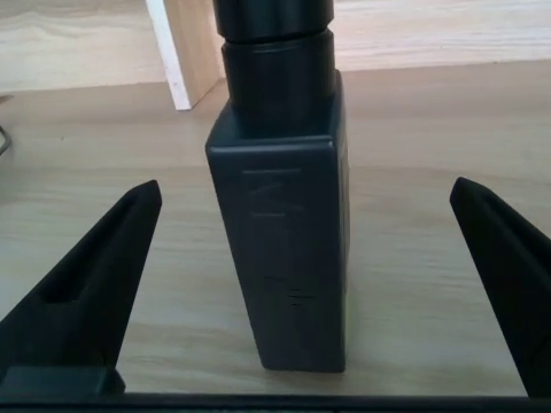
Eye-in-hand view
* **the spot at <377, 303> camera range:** 0.162 m
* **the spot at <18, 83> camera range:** 0.558 m
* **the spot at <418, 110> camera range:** 0.307 m
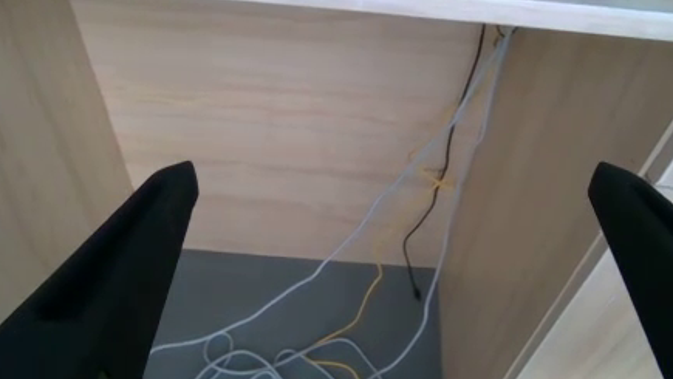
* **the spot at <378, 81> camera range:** 0.936 m
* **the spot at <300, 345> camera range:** 1.178 m
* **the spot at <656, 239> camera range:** 0.102 m
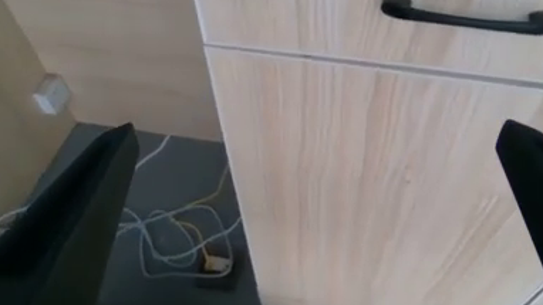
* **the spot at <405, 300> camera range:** 0.870 m
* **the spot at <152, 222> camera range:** 1.289 m
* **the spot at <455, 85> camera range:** 0.413 m
